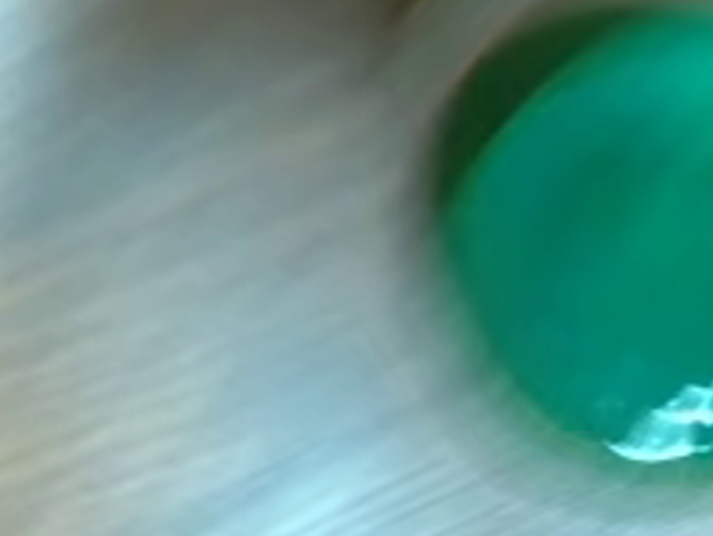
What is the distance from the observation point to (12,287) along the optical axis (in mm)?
235

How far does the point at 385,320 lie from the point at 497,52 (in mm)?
59

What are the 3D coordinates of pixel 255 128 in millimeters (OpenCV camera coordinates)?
(-20, -27, 226)

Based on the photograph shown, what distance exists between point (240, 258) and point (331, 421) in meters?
0.043

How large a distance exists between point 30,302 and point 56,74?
1.91 inches

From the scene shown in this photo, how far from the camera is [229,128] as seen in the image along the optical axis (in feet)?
0.741

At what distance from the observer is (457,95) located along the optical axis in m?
0.227

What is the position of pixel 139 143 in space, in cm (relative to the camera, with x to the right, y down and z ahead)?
(-4.3, -2.4, 22.5)

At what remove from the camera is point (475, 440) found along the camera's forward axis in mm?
258

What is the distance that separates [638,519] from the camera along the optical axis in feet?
0.886

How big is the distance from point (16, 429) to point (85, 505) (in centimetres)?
2.4

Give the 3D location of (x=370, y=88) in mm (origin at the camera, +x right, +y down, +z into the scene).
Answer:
(2, -34, 225)

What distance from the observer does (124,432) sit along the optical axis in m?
0.251

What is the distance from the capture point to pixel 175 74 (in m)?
0.221

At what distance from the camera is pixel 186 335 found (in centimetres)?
24.2

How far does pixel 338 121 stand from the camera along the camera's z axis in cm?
22.7
